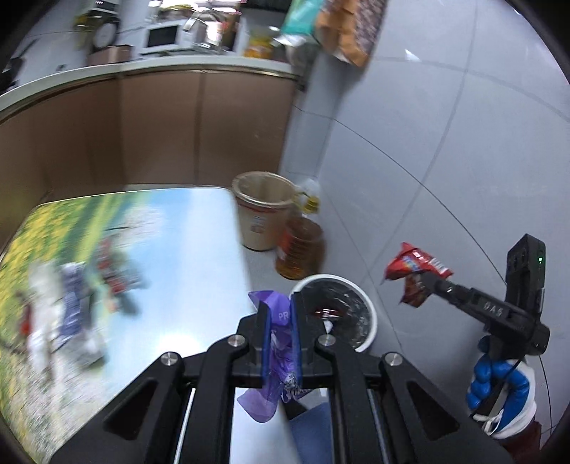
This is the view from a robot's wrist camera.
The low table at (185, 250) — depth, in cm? About 31.8 cm.
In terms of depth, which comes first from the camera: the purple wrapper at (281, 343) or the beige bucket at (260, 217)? Looks like the purple wrapper.
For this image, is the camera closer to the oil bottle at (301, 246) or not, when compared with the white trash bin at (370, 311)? no
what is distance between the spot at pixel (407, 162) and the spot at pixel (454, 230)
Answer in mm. 210 mm or so.
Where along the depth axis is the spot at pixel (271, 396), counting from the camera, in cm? Depth: 11.1 cm.
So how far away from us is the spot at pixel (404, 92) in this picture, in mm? 406 mm.
